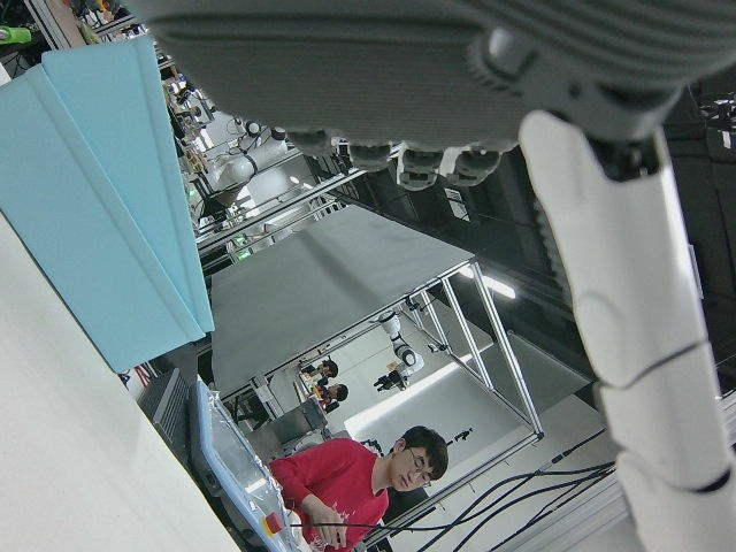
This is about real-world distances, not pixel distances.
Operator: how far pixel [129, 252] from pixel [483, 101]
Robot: roughly 54.8 centimeters
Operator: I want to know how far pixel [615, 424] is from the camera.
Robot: roughly 10.6 centimeters
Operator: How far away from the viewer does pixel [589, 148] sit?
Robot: roughly 7.6 centimeters
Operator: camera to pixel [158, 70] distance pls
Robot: roughly 53.1 centimeters
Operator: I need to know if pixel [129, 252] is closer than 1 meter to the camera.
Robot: yep
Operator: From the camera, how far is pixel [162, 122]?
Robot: roughly 54.4 centimeters
